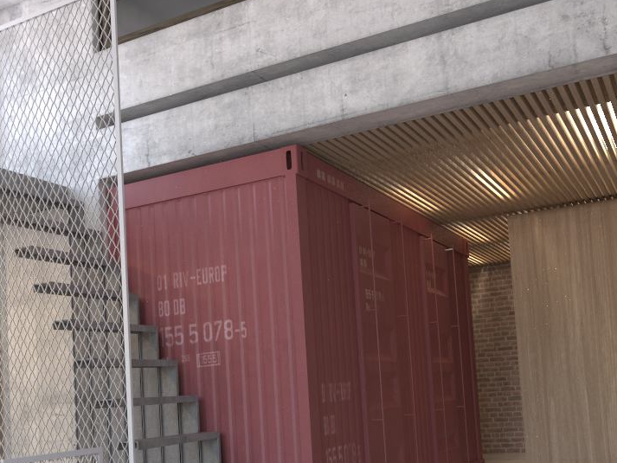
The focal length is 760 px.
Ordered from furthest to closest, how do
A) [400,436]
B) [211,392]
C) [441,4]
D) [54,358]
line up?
[400,436] > [54,358] > [211,392] > [441,4]

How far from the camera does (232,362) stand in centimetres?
594

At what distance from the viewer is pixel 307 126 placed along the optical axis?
5.82 meters

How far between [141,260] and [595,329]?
4978mm

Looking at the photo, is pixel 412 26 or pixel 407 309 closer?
pixel 412 26

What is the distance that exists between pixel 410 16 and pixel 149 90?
7.57 feet

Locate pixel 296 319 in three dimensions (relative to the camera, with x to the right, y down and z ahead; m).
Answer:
(-0.09, 0.67, 5.71)

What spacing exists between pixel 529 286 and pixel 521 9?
13.8 ft

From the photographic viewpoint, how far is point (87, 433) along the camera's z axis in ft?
20.8

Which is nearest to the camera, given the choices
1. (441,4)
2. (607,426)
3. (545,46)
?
(545,46)

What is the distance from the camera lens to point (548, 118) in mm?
6096

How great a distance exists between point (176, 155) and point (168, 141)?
0.52ft

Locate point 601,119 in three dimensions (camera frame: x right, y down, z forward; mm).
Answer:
(2278, -850, 6154)

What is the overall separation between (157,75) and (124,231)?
1888 millimetres

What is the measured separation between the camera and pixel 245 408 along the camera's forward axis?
19.1 ft

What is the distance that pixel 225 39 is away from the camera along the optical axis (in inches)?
248

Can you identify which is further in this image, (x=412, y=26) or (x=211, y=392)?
(x=211, y=392)

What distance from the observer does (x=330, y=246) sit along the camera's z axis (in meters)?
6.39

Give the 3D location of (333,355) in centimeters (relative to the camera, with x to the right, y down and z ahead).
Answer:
(21, 100, 611)

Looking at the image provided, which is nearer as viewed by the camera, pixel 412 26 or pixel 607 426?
pixel 412 26

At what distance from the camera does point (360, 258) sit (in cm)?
688

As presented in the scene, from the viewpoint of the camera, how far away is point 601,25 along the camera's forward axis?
4962 millimetres

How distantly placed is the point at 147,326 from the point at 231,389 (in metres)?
0.86
